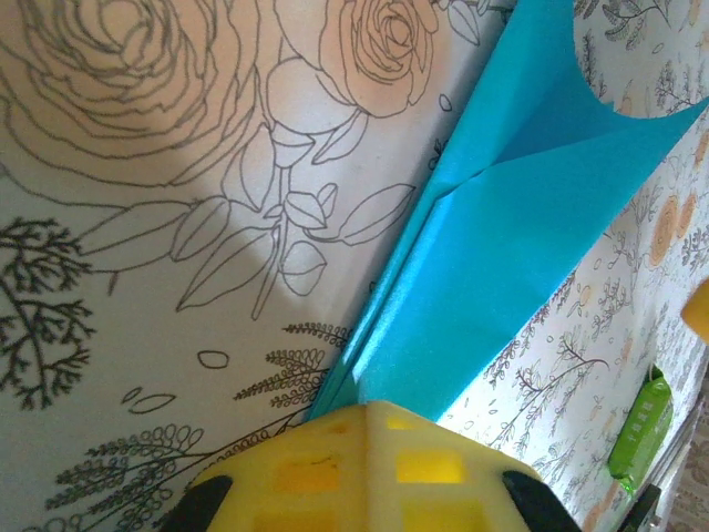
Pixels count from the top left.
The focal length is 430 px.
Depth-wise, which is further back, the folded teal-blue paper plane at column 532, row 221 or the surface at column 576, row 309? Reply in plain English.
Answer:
Comparing the surface at column 576, row 309 and the folded teal-blue paper plane at column 532, row 221, the more distant object is the surface at column 576, row 309.
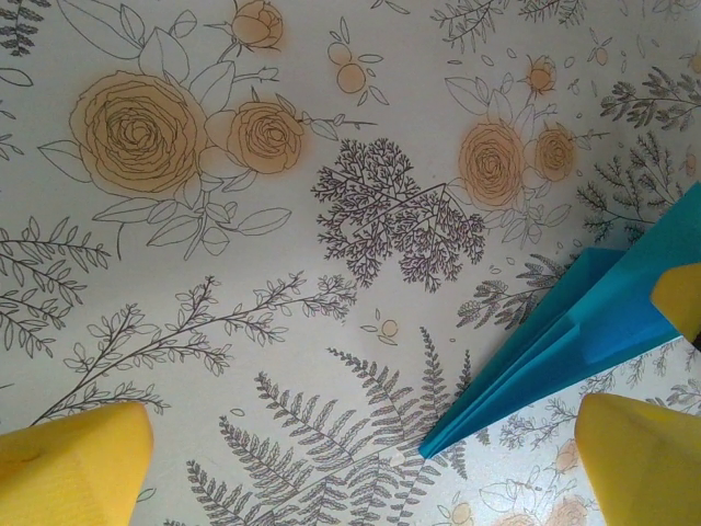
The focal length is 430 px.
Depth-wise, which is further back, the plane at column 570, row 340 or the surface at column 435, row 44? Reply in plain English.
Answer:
Comparing the surface at column 435, row 44 and the plane at column 570, row 340, the more distant object is the plane at column 570, row 340.
